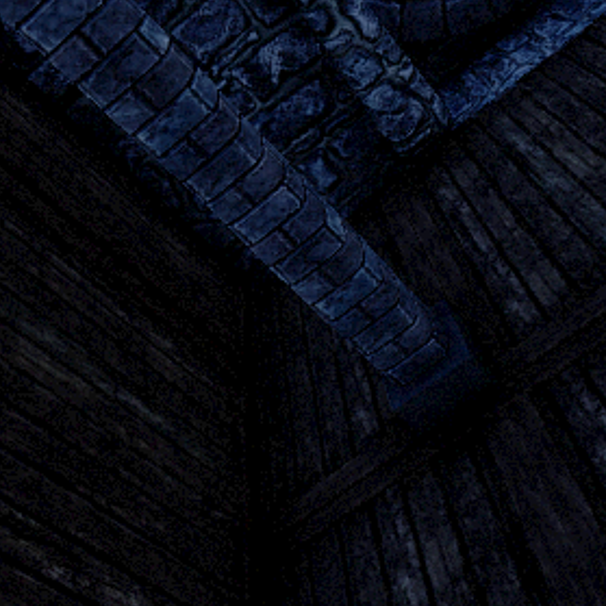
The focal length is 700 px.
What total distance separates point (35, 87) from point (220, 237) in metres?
2.02

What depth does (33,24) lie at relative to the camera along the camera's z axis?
2654 millimetres

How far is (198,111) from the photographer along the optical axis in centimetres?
292

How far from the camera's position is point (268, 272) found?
6687 mm

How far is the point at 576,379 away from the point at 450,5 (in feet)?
13.4

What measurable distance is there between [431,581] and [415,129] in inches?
139

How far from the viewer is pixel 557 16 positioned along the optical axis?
599cm

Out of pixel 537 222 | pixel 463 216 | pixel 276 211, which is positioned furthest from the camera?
pixel 463 216

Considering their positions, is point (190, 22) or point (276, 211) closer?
point (276, 211)

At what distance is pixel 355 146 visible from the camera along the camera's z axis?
6015 millimetres

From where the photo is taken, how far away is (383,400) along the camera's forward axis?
4.55 meters

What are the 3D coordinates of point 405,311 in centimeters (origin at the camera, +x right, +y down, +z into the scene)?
(54, 2, 365)

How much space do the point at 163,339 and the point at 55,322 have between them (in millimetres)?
937

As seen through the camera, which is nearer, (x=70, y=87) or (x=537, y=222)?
(x=537, y=222)

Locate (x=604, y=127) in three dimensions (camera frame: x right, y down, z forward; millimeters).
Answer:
(2124, -1253, 4654)

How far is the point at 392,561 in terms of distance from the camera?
12.5ft

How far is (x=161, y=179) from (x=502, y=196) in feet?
9.56

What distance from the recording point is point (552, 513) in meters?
3.28

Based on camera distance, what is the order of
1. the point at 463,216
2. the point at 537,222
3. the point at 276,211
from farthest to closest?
1. the point at 463,216
2. the point at 537,222
3. the point at 276,211

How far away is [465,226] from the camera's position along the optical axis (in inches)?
199

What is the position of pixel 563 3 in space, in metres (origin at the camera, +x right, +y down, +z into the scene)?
(2.45, -2.82, 6.06)

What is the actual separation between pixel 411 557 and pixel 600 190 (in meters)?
2.48
